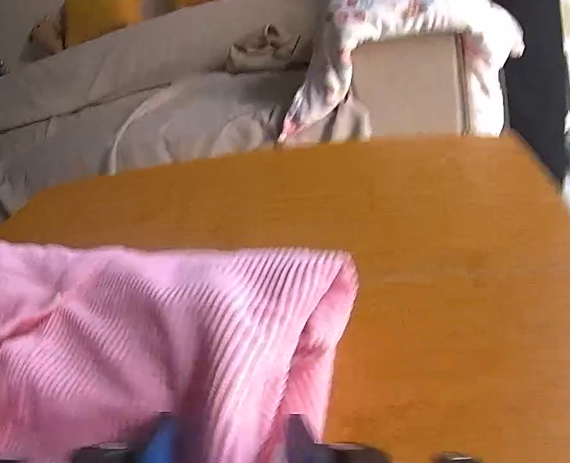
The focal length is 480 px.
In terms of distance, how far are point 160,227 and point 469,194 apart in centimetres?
25.7

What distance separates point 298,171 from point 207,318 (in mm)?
314

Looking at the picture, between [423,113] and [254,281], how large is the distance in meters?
0.857

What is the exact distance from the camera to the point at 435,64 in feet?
2.872

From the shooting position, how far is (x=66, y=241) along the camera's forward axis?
1.381ft

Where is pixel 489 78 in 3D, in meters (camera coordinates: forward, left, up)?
(0.902, -0.429, 0.331)

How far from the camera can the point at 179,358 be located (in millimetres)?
150

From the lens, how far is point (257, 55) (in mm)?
1416

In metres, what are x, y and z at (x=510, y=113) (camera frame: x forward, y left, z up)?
(1.310, -0.686, 0.377)

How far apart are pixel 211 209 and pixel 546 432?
317 millimetres

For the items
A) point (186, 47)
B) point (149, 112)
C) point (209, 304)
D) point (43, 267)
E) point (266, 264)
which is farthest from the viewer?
point (186, 47)

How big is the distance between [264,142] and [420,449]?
0.926 m

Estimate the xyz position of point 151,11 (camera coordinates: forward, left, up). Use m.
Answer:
(1.778, 0.513, 0.930)

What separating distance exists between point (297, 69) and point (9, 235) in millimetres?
1080

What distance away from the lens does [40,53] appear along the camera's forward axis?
2.020 metres

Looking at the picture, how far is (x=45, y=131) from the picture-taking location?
1.575 metres

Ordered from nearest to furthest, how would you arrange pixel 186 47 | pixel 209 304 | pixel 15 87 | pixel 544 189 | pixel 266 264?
1. pixel 209 304
2. pixel 266 264
3. pixel 544 189
4. pixel 186 47
5. pixel 15 87

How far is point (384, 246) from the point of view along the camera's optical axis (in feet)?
1.018

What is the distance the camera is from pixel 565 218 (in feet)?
1.005

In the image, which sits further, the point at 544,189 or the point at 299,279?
the point at 544,189

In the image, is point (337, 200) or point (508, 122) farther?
point (508, 122)

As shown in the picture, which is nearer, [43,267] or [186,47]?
[43,267]

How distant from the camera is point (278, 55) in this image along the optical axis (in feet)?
4.616
